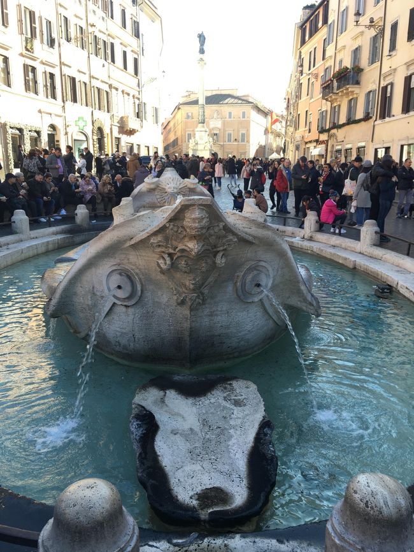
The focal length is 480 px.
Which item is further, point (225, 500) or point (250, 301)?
point (250, 301)

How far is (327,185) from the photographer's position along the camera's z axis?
1293 cm

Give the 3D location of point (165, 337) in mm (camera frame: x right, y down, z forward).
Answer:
(-361, 532, 4160)

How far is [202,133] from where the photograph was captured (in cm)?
4166

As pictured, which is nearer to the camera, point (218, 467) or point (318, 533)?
point (318, 533)

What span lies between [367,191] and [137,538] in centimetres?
995

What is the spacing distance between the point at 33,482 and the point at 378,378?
3012mm

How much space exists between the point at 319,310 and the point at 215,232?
1.68m

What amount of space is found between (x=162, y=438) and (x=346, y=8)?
33.2 meters

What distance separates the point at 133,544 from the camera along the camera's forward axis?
1.64m

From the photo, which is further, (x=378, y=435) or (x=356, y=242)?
(x=356, y=242)

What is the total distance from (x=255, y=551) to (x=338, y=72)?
30.9m

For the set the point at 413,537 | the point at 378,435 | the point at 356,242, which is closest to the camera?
the point at 413,537

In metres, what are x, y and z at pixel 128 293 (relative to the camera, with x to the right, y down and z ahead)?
(-0.66, 0.15, 4.06)

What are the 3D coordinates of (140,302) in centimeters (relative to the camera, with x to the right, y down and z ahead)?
(-57, 23, 411)

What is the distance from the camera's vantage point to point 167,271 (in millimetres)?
3787

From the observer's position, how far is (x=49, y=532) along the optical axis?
1.62 meters

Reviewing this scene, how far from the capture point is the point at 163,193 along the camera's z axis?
6277 mm

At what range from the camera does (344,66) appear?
28688 millimetres

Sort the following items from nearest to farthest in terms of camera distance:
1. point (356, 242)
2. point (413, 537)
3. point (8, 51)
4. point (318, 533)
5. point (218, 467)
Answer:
point (413, 537)
point (318, 533)
point (218, 467)
point (356, 242)
point (8, 51)

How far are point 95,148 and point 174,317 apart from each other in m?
30.8

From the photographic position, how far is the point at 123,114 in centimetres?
3816

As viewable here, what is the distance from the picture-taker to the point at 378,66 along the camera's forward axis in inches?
987
